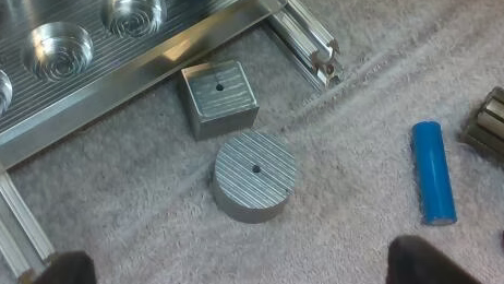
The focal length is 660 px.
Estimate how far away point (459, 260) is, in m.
0.407
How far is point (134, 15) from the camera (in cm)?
40.6
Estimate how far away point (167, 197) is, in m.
0.410
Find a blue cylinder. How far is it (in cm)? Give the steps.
Location: (429, 149)
Opposite edges: (425, 123), (441, 224)
Apparent size = √((441 - 425)² + (224 - 123)²) = 102 px
Physical size ≈ 6.5 cm
Distance = focal length · physical size / apparent size = 660 · 6.5 / 102 = 42.1 cm
